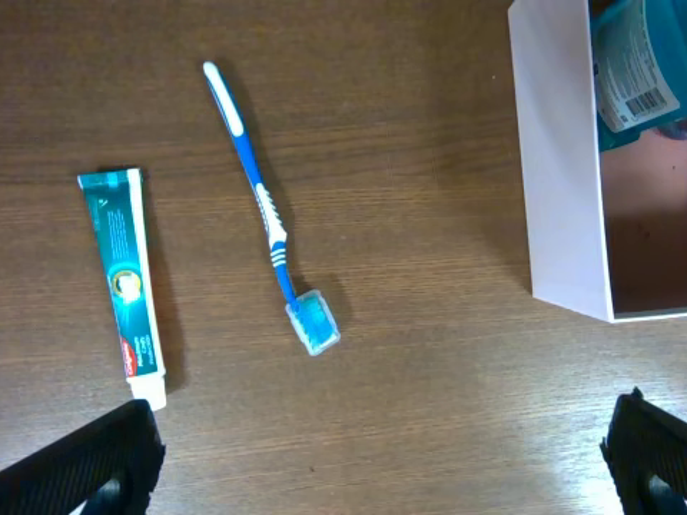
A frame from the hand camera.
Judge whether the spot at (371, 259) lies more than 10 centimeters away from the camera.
Yes
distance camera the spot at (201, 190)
About 29.8 centimeters
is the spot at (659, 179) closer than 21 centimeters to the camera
No
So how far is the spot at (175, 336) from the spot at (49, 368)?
About 7.9 centimeters
